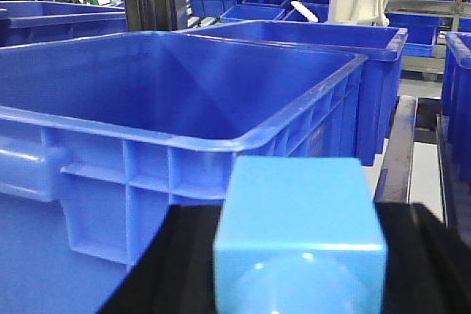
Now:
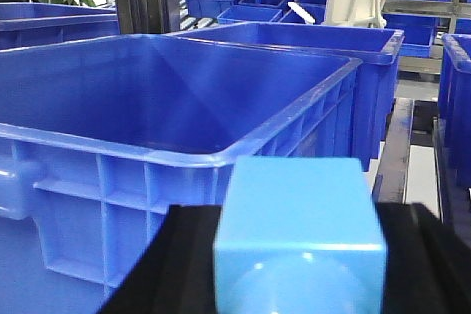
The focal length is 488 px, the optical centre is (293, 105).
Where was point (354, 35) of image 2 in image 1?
[359, 33]
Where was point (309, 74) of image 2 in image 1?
[315, 70]
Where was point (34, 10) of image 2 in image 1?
[43, 8]
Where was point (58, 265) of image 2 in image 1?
[82, 246]
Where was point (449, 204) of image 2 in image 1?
[452, 198]
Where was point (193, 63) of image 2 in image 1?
[202, 59]
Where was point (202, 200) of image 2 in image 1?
[221, 183]
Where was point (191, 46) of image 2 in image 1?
[200, 43]
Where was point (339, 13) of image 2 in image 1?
[342, 12]
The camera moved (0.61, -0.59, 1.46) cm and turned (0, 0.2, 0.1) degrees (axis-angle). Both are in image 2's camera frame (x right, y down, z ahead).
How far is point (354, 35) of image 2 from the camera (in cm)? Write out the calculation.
Match in image 1: (359, 33)
Lens distortion: small
Without the rotation = (359, 33) rotated by (0, -0.2, -0.1) degrees = (357, 33)
Disparity in x = 357 - 354 = 3 px, too small to triangulate
Depth by eye ≈ 103.8 cm
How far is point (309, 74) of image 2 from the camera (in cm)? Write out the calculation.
Match in image 1: (315, 70)
Lens distortion: small
Without the rotation = (315, 70) rotated by (0, -0.2, -0.1) degrees = (313, 70)
Disparity in x = 313 - 309 = 4 px, too small to triangulate
Depth by eye ≈ 62.9 cm
